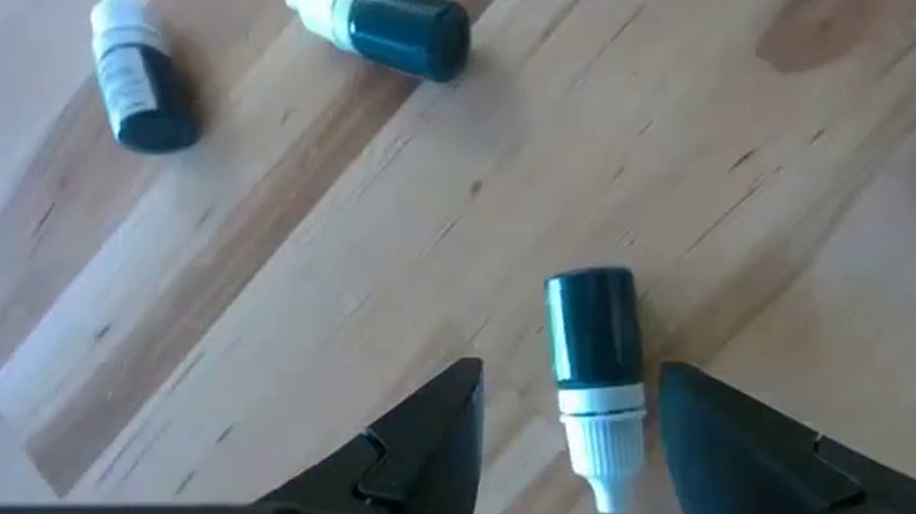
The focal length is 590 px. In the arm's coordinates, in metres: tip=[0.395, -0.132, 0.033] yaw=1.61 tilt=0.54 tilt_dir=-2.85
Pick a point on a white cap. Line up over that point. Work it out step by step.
White cap: pixel (606, 442)
Where the gripper would land: (583, 390)
Gap right in the picture ≈ 0.005 m
Gap up in the picture ≈ -0.010 m
Picture right, in the arm's axes = (cos(yaw), sin(yaw)) = (cos(1.61), sin(1.61)) = (-0.039, 0.999)
Picture up, in the arm's axes = (-sin(yaw), cos(yaw)) = (-0.999, -0.039)
Move = gap right · picture right + gap up · picture up = 0.005 · (-0.039, 0.999) + (-0.010) · (-0.999, -0.039) = (0.010, 0.005) m
New position = tip + move = (0.395, -0.132) + (0.010, 0.005) = (0.405, -0.127) m
Distance to move = √(0.010² + 0.005²) = 0.011 m
Lined up before the move (within 0.02 m)? 0.011 < 0.02, so yes
